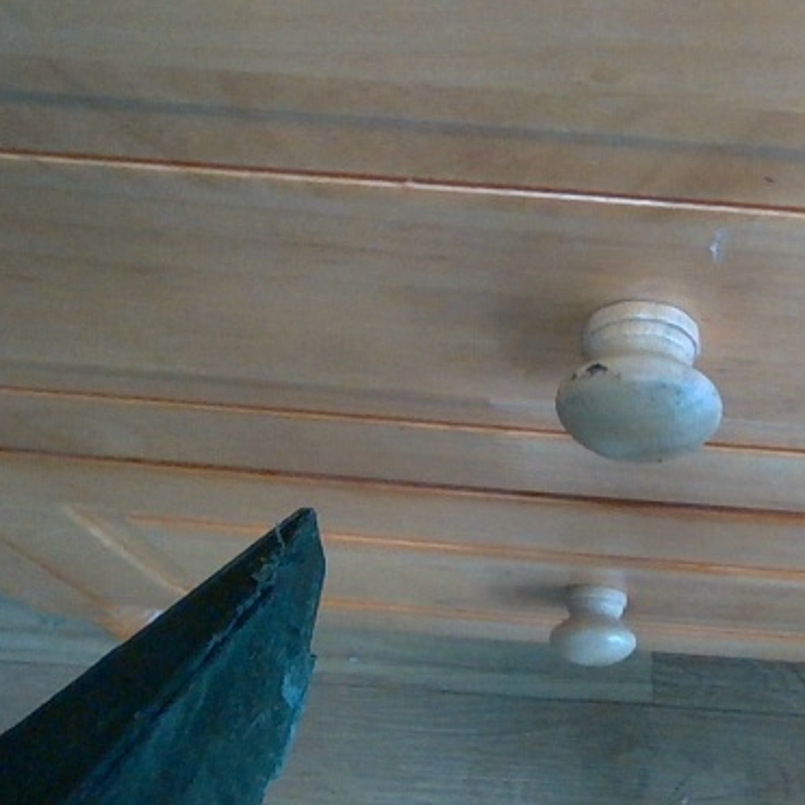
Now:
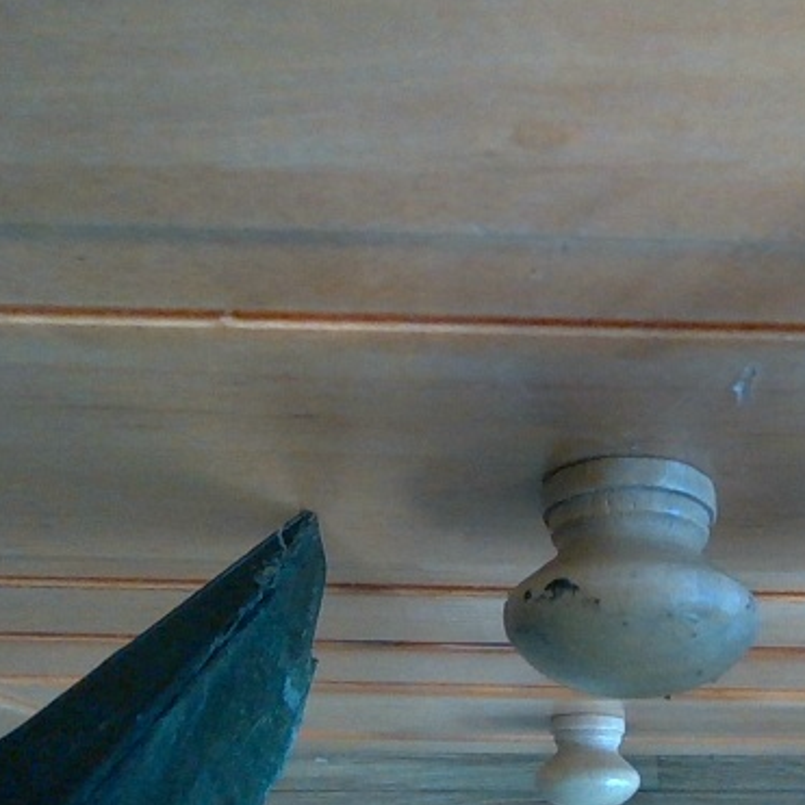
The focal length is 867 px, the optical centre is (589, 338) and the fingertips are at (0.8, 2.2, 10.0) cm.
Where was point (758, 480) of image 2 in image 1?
[727, 327]
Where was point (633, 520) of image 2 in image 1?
[643, 339]
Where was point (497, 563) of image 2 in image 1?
[544, 398]
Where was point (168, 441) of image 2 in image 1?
[348, 274]
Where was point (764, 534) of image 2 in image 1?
[732, 380]
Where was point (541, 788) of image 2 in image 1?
[556, 644]
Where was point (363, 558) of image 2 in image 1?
[448, 391]
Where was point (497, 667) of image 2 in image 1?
[529, 522]
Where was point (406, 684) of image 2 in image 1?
[456, 543]
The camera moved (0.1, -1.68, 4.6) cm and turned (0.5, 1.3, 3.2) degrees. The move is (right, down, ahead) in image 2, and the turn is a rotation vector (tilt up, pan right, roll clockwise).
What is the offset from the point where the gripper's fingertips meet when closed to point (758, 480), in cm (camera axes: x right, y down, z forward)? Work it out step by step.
Same point in image 1: (727, 327)
Lens distortion: small
Without the rotation = (727, 327) rotated by (-0.5, -1.3, -3.2) degrees = (706, 327)
Disparity in y = 327 − 480 = -153 px
Pixels from centre = 327 − 338 = -11 px
Depth = (focal length × move down − pixels from centre × move ahead) / disparity = (867 × (-1.68) − (-11) × 4.6) / (-153) = (-1456.56 − (-50.6)) / (-153) = -1405.96 / (-153) = 9.2 cm
Right of the camera = (x − centre x) × depth / focal length = (758 − 589) × 9.2 / 867 = 1.8 cm
Down from the camera = (y − centre y) × depth / focal length = (480 − 338) × 9.2 / 867 = 1.5 cm
Offset = (right, down, depth) − fingertips = (1.8, 1.5, 9.2) − (0.8, 2.2, 10.0) = (1.0, -0.7, -0.8) cm
If I closed now, would that point be between the fingertips? maybe
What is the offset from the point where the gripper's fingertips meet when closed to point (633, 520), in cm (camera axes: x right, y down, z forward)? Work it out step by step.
Same point in image 1: (643, 339)
Lens distortion: small
Without the rotation = (643, 339) rotated by (-0.5, -1.3, -3.2) degrees = (623, 344)
Disparity in y = 344 − 520 = -176 px
Pixels from centre = 344 − 338 = 6 px
Depth = (focal length × move down − pixels from centre × move ahead) / disparity = (867 × (-1.68) − 6 × 4.6) / (-176) = (-1456.56 − 27.6) / (-176) = -1484.16 / (-176) = 8.4 cm
Right of the camera = (x − centre x) × depth / focal length = (633 − 589) × 8.4 / 867 = 0.4 cm
Down from the camera = (y − centre y) × depth / focal length = (520 − 338) × 8.4 / 867 = 1.8 cm
Offset = (right, down, depth) − fingertips = (0.4, 1.8, 8.4) − (0.8, 2.2, 10.0) = (-0.4, -0.4, -1.6) cm
If I closed now, would that point be between the fingertips? maybe
